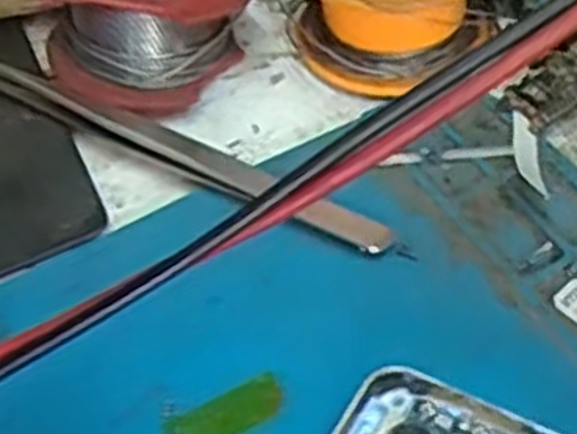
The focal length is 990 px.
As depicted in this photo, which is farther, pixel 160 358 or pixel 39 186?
pixel 39 186

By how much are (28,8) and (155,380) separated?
0.129m

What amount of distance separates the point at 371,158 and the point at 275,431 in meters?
0.063

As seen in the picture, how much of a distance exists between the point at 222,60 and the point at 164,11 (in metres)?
0.024

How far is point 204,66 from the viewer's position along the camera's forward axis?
0.258 metres

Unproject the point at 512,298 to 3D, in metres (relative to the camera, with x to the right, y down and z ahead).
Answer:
(0.048, 0.018, 0.209)

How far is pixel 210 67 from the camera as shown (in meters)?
0.259

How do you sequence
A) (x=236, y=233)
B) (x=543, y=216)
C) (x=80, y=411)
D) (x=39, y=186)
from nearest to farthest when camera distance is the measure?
(x=236, y=233) < (x=80, y=411) < (x=543, y=216) < (x=39, y=186)

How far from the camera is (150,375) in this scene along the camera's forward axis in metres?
0.207

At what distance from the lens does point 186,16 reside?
0.244 m

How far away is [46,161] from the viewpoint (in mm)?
250

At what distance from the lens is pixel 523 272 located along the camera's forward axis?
0.213 metres

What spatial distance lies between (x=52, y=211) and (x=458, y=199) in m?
0.096

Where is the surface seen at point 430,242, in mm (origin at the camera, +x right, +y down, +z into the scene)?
(32, 6, 221)

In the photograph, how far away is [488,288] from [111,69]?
0.111 m

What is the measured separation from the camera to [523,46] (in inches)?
6.16

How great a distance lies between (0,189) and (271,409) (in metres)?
0.093

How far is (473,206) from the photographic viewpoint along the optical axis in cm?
22.6

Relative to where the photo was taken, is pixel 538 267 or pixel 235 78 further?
pixel 235 78

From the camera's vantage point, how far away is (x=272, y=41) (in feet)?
0.903

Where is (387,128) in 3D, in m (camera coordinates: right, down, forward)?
(0.016, -0.015, 0.162)

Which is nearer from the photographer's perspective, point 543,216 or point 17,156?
point 543,216

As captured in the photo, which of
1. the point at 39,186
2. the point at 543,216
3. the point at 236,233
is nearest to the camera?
the point at 236,233
